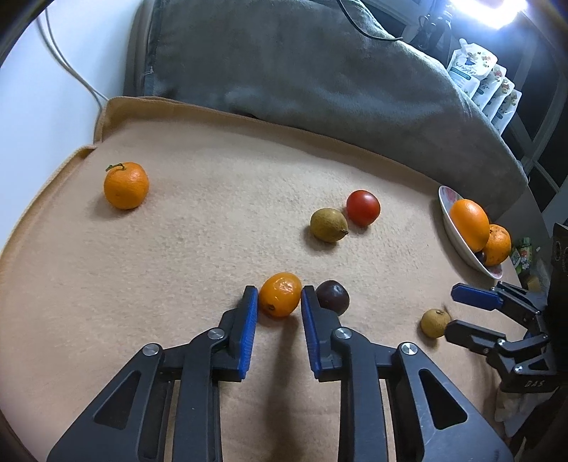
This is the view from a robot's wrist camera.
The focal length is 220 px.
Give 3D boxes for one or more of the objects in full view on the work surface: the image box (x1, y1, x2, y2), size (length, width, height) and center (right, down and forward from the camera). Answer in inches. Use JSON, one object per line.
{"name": "olive green fruit", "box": [310, 208, 348, 243], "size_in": [1.1, 0.7, 0.8], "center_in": [1.3, -0.1, 6.5]}

